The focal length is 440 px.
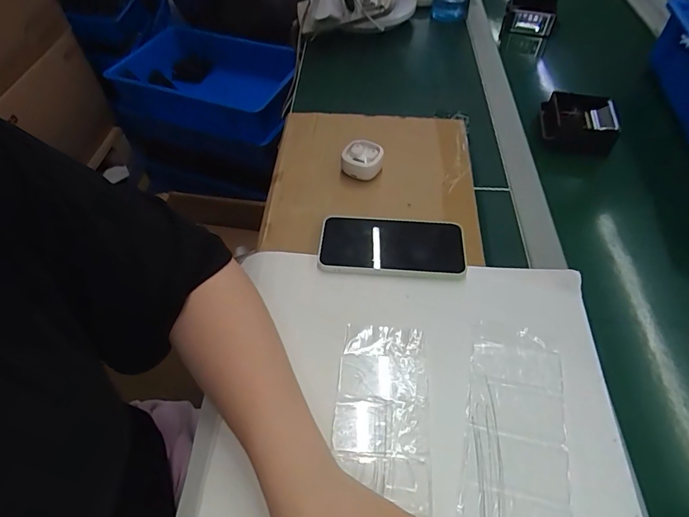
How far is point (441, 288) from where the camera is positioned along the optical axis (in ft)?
1.507

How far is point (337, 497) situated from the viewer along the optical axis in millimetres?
298

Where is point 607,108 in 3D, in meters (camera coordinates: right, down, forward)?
(0.386, -0.220, 0.650)

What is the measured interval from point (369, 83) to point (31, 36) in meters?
1.396

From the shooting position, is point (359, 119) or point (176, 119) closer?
point (359, 119)

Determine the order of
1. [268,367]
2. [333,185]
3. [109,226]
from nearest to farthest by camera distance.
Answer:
[109,226] → [268,367] → [333,185]

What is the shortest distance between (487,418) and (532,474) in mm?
52

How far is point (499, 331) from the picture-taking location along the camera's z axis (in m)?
0.432

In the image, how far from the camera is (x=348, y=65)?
2.794ft

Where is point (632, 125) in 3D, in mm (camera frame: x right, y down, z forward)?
(484, -224, 745)

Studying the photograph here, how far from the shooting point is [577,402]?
1.296 ft

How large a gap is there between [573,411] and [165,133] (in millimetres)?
1072

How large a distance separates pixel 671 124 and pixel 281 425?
0.717 m

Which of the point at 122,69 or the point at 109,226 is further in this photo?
the point at 122,69

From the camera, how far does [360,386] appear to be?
398 mm

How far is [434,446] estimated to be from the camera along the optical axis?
36.5 centimetres

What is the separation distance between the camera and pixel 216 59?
1.182 meters

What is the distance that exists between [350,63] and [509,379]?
0.672 meters

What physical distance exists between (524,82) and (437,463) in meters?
0.943

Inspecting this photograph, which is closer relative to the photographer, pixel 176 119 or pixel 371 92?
pixel 371 92

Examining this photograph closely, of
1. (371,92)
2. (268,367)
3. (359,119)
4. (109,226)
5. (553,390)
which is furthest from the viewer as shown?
(371,92)

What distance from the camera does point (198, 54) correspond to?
1.204 metres

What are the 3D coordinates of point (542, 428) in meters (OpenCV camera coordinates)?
(0.170, 0.145, 0.380)
